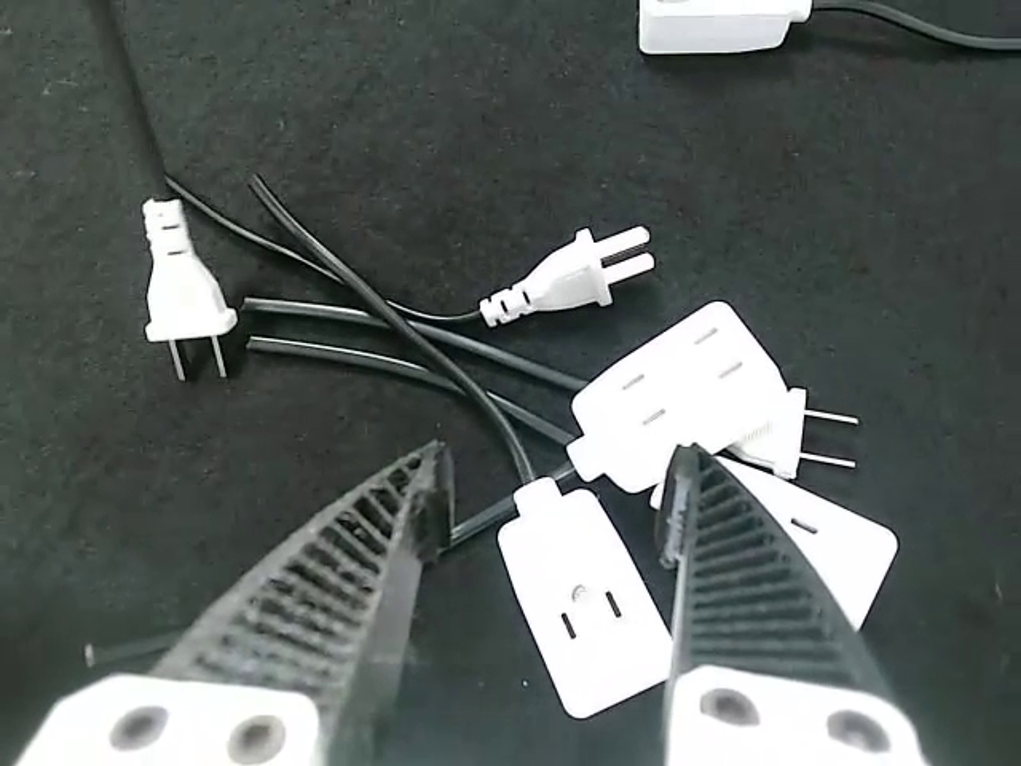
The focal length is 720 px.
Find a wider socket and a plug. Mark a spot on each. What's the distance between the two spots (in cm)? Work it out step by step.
Wider socket: at (678, 391), depth ≈ 18.1 cm
Plug: at (793, 433), depth ≈ 19.3 cm
Difference in the image plane ≈ 3.5 cm
Depth difference = 19.3 - 18.1 = 1.2 cm
Distance = sqrt(difference in the image plane^2 + depth difference^2) = sqrt(3.5^2 + 1.2^2) = 3.7 cm
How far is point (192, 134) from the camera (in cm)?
25.0
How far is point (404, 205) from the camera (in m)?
0.24
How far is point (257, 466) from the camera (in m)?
0.21
